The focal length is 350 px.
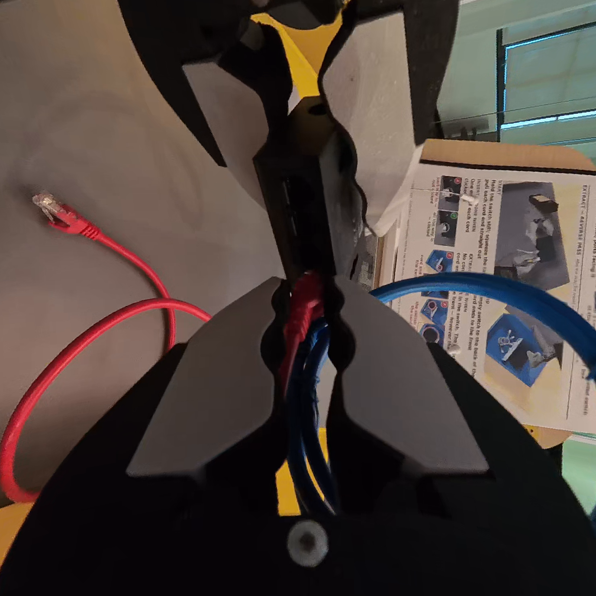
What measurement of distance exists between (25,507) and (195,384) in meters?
0.22

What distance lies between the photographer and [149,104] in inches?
11.10

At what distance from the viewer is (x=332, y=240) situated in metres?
0.13

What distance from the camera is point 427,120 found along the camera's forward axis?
0.367 feet

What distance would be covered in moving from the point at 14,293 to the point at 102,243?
62 millimetres

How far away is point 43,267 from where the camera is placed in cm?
22.9

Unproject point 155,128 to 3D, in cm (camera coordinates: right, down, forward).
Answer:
(-11.4, -13.7, 28.8)

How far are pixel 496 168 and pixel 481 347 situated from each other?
0.21m

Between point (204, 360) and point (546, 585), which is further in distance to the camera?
point (204, 360)

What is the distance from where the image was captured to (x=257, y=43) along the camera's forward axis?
4.84 inches

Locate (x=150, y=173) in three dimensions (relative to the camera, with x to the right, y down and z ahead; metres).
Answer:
(-0.118, -0.101, 0.288)

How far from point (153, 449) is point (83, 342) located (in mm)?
152

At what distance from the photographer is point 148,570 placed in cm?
4.8

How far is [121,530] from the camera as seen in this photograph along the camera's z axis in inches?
2.21

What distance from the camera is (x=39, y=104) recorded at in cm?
22.1

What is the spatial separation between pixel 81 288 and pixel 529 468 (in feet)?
0.89

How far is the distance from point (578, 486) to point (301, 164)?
16.216 ft

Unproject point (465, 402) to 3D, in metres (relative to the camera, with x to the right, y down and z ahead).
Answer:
(0.037, 0.023, 0.076)

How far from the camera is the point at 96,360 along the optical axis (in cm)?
26.2
